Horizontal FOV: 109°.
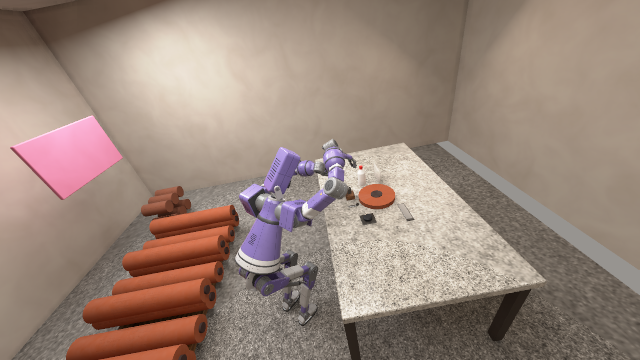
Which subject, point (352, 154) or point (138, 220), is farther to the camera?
point (138, 220)

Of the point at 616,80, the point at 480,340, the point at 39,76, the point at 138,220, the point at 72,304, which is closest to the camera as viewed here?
the point at 480,340

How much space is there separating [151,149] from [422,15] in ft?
13.82

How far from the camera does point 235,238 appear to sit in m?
2.73

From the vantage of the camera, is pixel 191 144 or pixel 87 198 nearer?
pixel 87 198

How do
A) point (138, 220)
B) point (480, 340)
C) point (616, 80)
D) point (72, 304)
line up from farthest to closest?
1. point (138, 220)
2. point (72, 304)
3. point (616, 80)
4. point (480, 340)

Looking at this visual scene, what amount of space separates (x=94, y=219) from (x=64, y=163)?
1.21 metres

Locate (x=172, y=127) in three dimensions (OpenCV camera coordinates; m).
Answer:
(-2.144, -0.763, 3.323)

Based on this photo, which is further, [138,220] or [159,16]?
[138,220]

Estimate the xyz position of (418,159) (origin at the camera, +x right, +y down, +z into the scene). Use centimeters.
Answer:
(93.8, -19.5, 217.7)

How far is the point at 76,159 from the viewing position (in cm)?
210.8

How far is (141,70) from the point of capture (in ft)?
9.56

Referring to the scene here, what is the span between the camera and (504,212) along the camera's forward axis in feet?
7.84

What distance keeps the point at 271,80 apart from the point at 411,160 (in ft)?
7.04

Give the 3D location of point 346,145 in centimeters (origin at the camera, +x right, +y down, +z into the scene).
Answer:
(43.3, -56.4, 373.7)

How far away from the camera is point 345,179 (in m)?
2.10

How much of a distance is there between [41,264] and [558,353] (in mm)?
4315

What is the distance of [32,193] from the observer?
2.30 m

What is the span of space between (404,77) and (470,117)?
1.08 metres

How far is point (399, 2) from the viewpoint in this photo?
279.3 centimetres

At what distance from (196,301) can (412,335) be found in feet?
5.31

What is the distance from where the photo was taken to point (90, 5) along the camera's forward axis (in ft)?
8.34

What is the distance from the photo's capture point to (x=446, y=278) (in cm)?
117.9
